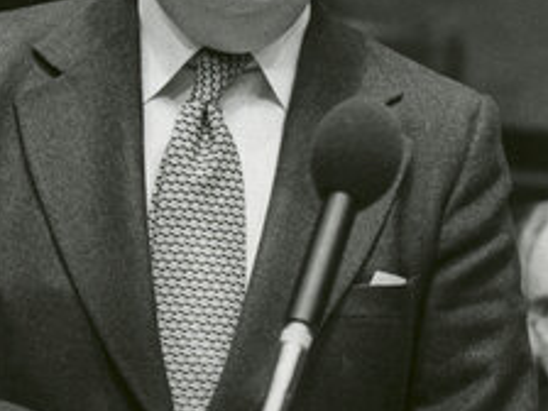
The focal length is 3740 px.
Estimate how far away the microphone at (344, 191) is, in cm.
233.7
